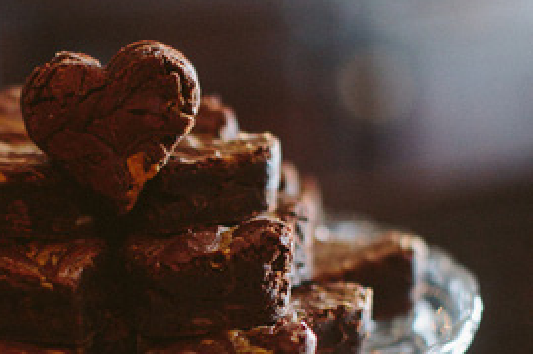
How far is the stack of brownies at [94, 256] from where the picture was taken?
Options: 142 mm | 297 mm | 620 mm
620 mm

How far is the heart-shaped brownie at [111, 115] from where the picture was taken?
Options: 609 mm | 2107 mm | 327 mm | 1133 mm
609 mm

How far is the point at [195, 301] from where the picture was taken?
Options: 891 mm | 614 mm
614 mm

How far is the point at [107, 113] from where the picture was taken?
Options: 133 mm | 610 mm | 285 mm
610 mm

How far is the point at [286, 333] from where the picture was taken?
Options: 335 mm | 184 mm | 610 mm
610 mm

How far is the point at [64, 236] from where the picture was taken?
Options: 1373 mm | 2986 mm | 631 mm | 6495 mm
631 mm

